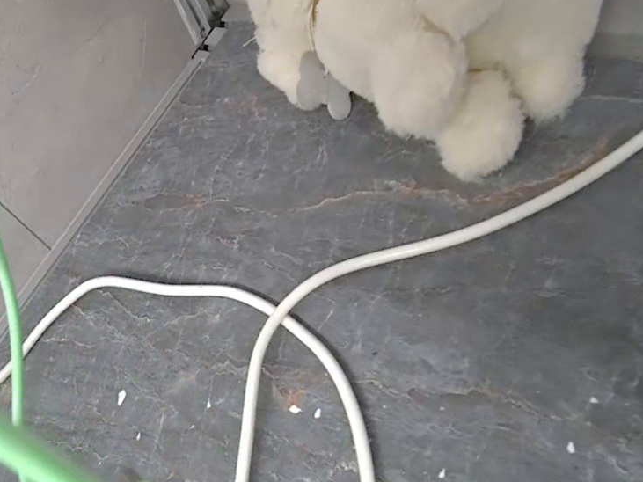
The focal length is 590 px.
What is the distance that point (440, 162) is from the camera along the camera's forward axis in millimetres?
403

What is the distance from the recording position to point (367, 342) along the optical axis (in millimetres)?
349

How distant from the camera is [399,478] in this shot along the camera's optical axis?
0.993 ft

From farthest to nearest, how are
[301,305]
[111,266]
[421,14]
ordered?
[111,266] > [301,305] > [421,14]

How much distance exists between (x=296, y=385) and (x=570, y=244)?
162 mm

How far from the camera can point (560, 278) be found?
33.6 cm

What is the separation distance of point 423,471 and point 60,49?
0.46 m

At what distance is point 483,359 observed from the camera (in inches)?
12.76

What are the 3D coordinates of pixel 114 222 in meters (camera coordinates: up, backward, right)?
(0.015, -0.481, -0.177)

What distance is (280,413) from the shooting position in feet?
1.12

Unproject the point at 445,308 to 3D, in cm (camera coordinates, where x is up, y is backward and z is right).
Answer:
(-3.7, -34.6, 6.5)

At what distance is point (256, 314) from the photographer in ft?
1.26

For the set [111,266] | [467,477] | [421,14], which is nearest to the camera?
[467,477]

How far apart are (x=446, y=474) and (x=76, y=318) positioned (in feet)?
0.96

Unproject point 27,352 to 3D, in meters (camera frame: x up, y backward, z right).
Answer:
(-0.082, -0.430, -0.234)

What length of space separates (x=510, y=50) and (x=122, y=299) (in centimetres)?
29.3

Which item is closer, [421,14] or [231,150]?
[421,14]

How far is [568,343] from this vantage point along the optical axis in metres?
0.32

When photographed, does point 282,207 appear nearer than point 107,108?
Yes

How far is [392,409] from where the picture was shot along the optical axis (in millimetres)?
324

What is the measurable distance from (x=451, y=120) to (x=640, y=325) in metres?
0.14

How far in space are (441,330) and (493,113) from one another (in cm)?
11.6

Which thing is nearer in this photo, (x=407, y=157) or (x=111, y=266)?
(x=407, y=157)
